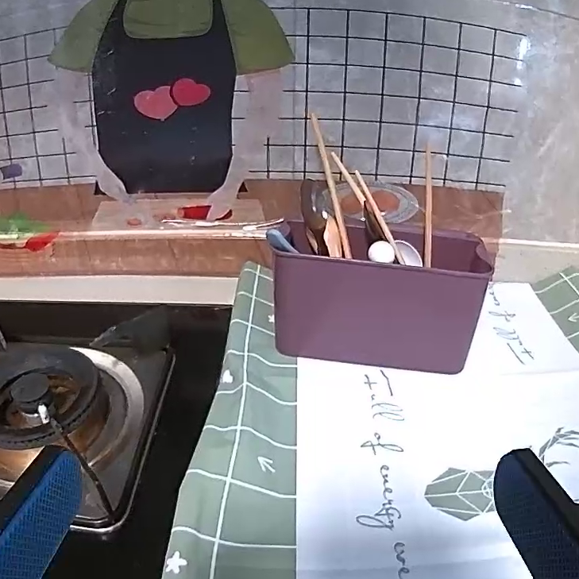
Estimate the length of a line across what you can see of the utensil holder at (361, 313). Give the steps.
True size: about 17.9 cm
Opposite edges: (274, 286), (482, 305)
Size in pixels = sqrt((482 - 274)^2 + (305 - 286)^2) = 209 px
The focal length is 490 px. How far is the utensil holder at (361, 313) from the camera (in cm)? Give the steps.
Distance = focal length * true size / size in pixels = 490 * 17.9 / 209 = 42.0 cm
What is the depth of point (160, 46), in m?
0.459
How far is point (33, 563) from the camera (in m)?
0.077
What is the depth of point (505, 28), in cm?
43.1
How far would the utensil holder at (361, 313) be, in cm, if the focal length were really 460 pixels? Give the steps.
Distance = focal length * true size / size in pixels = 460 * 17.9 / 209 = 39.4 cm
